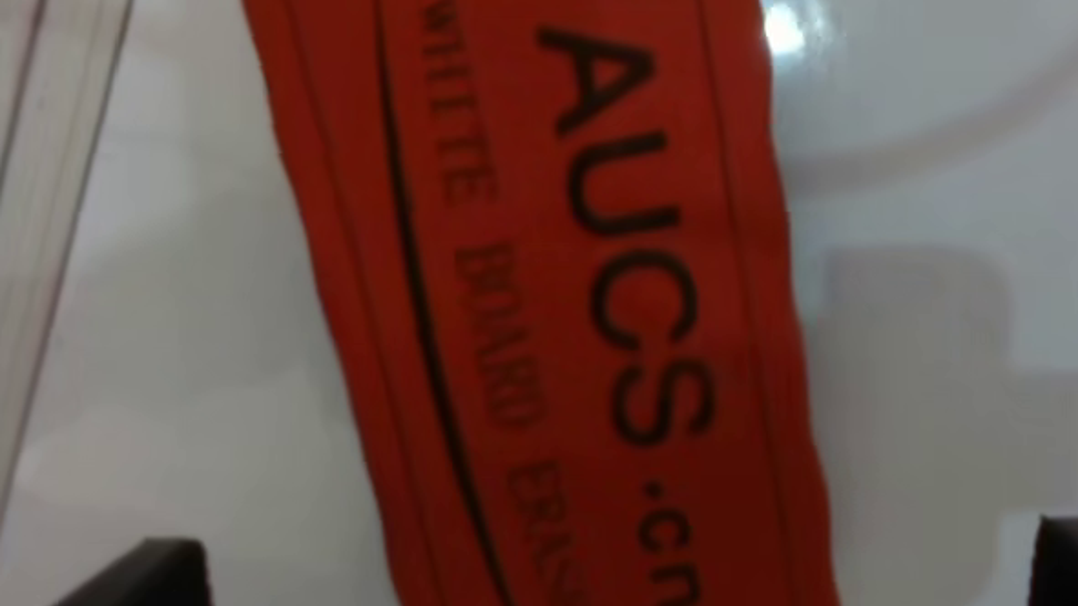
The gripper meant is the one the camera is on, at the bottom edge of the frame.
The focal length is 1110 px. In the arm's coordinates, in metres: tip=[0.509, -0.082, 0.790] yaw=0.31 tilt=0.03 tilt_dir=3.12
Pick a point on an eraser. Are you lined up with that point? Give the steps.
Eraser: at (546, 282)
Spot straight below the gripper: (608, 498)
Error right in the picture ~ -0.008 m
Error up in the picture ~ 0.028 m
Picture right, in the arm's axes = (cos(yaw), sin(yaw)) = (cos(0.31), sin(0.31)) = (0.952, 0.305)
Picture up, in the arm's axes = (-sin(yaw), cos(yaw)) = (-0.305, 0.952)
Move = error right * picture right + error up * picture up = -0.008 * (0.952, 0.305) + 0.028 * (-0.305, 0.952) = (-0.016, 0.024) m
Target = tip + move = (0.509, -0.082) + (-0.016, 0.024) = (0.493, -0.058) m
Length of the move = sqrt((-0.016)**2 + 0.024**2) = 0.029 m
Lined up (within 0.02 m)? 0.029 >= 0.02, so no
